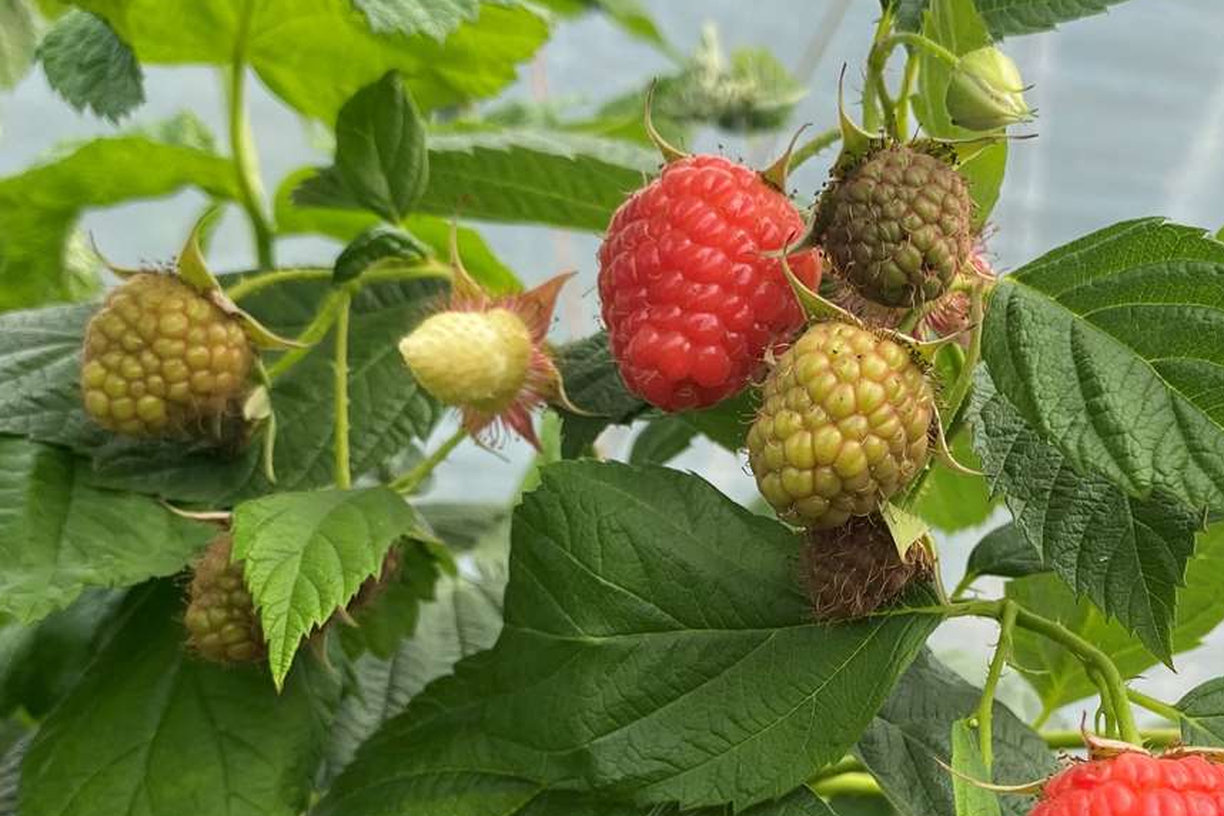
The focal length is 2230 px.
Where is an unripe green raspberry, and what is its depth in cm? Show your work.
Pixel: (840, 425)
Endpoints: (796, 522), (883, 333)
Size in the image = sqrt((883 - 796)^2 + (522 - 333)^2) = 208 px
True size: about 1.7 cm
Distance from the camera = focal length * true size / size in the image = 2230 * 1.7 / 208 = 18.2 cm
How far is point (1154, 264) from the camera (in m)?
0.19
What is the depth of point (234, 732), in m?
0.24
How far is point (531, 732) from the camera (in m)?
0.21
